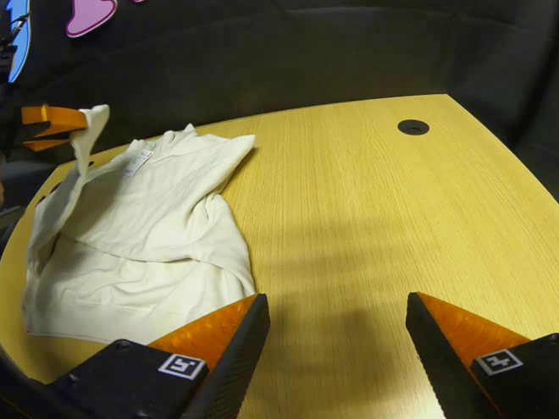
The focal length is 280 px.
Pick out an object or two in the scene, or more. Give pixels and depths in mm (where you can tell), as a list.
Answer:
- wooden table (399, 228): 278 mm
- cream long-sleeved garment (145, 228): 350 mm
- sleeve (70, 184)

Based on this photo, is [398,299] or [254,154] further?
[254,154]

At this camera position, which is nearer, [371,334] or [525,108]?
[371,334]

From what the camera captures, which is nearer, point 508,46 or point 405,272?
point 405,272

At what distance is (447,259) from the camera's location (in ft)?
0.77

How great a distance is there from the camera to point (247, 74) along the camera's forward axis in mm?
449

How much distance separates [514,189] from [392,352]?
0.959 feet

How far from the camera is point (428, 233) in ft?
0.86

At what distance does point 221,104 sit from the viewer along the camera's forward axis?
0.51 meters

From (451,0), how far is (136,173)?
0.70m

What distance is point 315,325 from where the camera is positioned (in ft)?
0.74

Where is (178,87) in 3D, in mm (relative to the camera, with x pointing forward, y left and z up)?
(460, 211, 259)

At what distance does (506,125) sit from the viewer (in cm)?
46.5

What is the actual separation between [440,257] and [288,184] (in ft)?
0.73

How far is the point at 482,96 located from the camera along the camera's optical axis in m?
0.45

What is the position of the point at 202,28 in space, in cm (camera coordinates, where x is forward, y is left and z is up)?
(35.0, 15.1, 33.3)

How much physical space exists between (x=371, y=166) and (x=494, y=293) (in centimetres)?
24.8

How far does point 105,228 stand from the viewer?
0.37 metres
